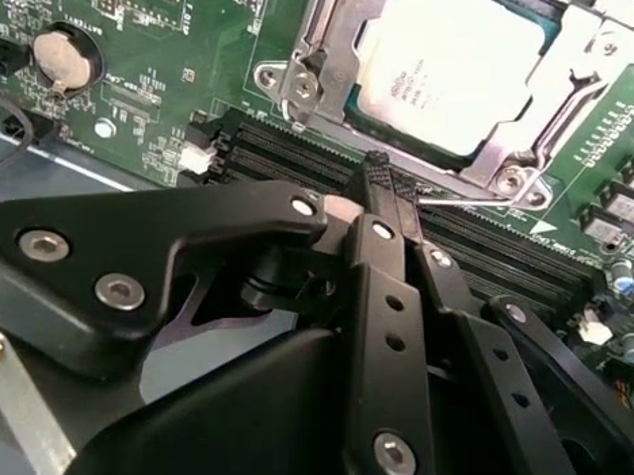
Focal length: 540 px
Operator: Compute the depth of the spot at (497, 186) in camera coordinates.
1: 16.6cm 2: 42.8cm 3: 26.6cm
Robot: 1
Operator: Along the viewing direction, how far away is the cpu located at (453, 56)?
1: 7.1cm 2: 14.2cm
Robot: 2
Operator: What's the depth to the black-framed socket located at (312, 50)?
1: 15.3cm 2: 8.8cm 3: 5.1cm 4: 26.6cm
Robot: 1
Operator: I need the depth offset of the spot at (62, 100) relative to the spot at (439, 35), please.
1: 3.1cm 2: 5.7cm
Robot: 2
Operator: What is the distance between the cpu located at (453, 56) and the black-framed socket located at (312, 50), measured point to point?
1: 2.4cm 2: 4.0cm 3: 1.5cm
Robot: 2
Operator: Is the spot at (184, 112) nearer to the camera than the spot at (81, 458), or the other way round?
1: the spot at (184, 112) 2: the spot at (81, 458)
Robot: 2
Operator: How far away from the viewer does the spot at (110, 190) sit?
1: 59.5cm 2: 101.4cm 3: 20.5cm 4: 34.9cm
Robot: 3
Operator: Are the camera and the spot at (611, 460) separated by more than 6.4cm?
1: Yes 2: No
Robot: 1
